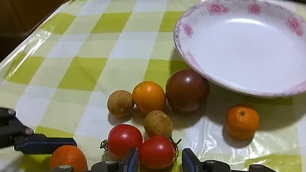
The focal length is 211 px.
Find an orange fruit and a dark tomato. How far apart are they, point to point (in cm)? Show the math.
Orange fruit: at (148, 97), depth: about 18.8 cm
Dark tomato: at (187, 91), depth: about 18.0 cm
Offset in the image plane: about 3.4 cm
Depth offset = 18.8 - 18.0 = 0.8 cm
Distance = sqrt(offset in the image plane^2 + depth offset^2) = sqrt(3.4^2 + 0.8^2) = 3.5 cm
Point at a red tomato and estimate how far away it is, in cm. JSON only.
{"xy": [157, 151], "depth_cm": 15.8}
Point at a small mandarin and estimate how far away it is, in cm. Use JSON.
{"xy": [241, 121], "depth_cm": 16.3}
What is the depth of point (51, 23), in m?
0.328
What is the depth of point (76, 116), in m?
0.215
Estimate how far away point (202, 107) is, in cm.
20.3
